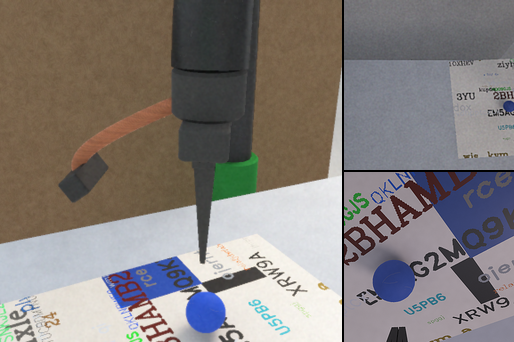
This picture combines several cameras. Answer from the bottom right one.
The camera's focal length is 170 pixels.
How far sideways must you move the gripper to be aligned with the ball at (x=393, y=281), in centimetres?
left 0.7 cm

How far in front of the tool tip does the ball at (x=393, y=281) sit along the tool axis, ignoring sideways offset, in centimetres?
3.8 cm

